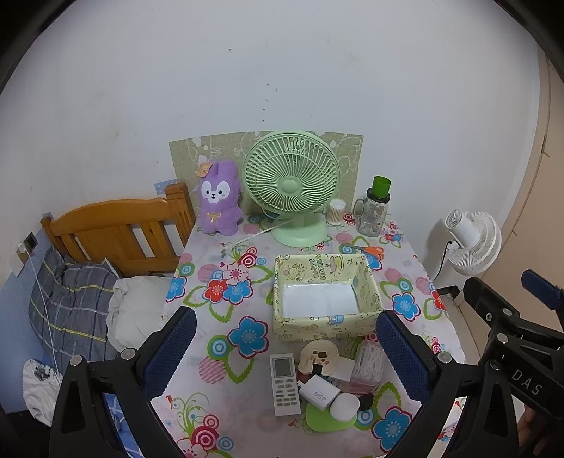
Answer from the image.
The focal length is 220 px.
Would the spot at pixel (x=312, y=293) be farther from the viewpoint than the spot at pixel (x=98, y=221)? No
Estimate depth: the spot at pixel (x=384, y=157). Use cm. 62.4 cm
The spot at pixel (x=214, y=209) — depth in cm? 60.1 cm
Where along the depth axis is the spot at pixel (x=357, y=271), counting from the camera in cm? 47.2 cm
